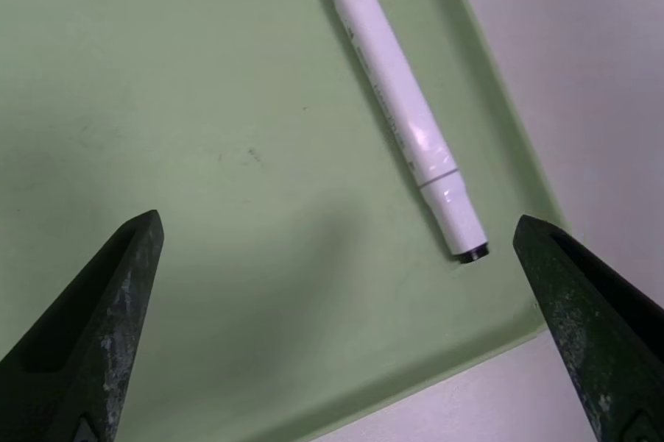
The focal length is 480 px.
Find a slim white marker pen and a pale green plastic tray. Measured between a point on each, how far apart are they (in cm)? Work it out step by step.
Slim white marker pen: at (400, 113), depth ≈ 19.3 cm
Pale green plastic tray: at (50, 120), depth ≈ 19.4 cm
Difference in the image plane ≈ 14.4 cm
Depth difference = 19.4 − 19.3 = 0.1 cm
Straight-line distance = √(difference in the image plane² + depth difference²) = √(14.4² + 0.1²) = 14.4 cm
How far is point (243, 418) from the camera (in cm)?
19.2
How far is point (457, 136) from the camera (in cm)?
20.8
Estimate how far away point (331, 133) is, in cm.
20.4
